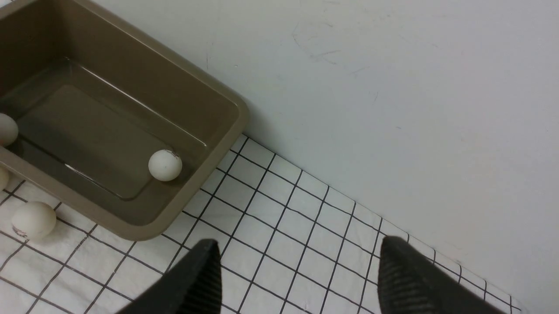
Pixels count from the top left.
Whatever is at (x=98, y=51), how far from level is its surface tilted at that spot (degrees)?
81
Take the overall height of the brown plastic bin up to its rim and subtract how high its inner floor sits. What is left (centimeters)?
8.8
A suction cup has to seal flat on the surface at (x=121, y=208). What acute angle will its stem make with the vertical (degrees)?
0
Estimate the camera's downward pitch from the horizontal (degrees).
52
